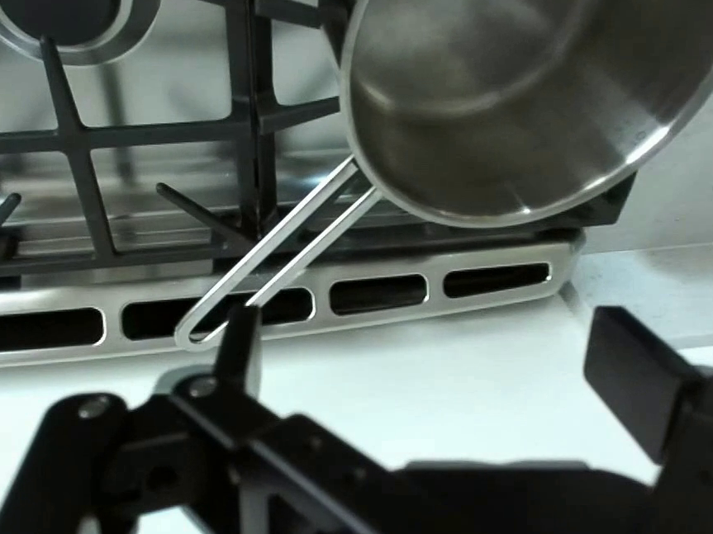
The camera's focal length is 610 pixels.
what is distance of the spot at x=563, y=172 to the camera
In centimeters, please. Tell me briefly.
The spot at x=563, y=172 lies at roughly 32.5 centimeters from the camera.
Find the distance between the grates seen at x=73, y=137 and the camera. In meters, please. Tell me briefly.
From where the picture was taken, the grates seen at x=73, y=137 is about 0.341 meters away.
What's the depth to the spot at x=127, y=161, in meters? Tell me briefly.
In this image, the depth of the spot at x=127, y=161 is roughly 0.376 meters.
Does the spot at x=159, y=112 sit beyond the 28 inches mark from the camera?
no
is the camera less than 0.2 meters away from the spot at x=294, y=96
no
